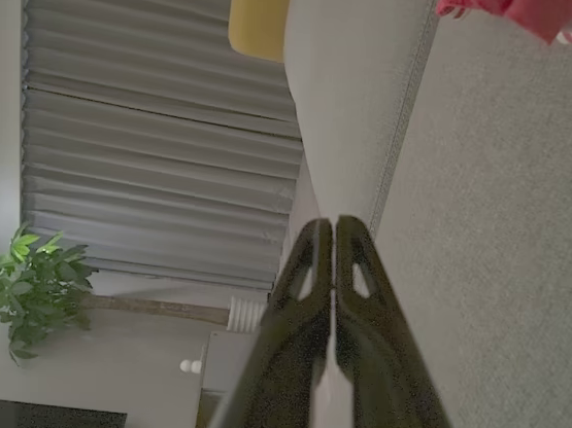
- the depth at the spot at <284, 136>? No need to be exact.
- 384 centimetres
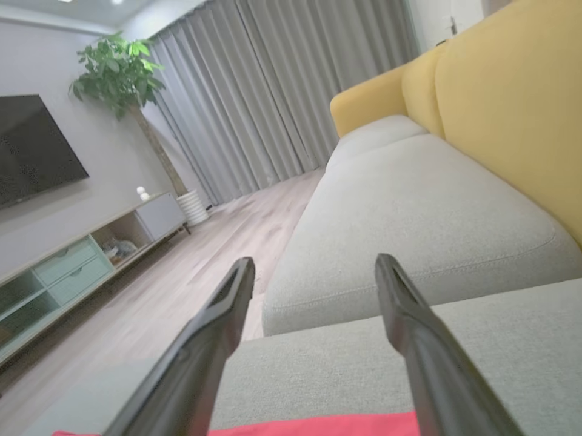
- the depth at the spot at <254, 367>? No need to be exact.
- 37 centimetres
